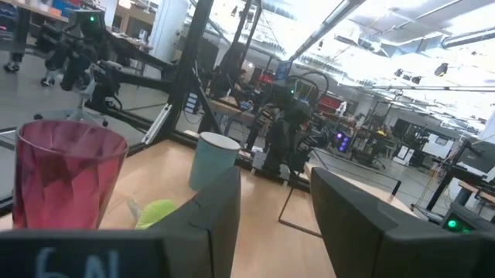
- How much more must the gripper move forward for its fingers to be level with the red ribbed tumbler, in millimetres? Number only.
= 96
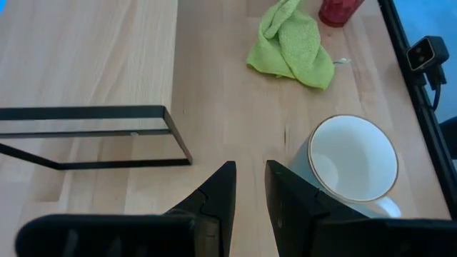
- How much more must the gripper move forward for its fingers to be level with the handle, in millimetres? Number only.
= 93
